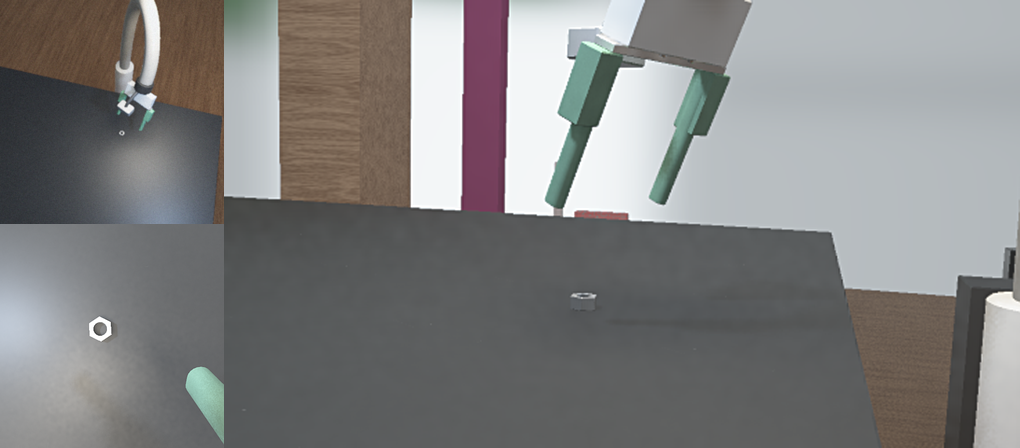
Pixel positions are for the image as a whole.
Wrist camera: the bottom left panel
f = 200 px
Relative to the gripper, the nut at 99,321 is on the right.
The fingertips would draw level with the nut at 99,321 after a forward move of 3 in.
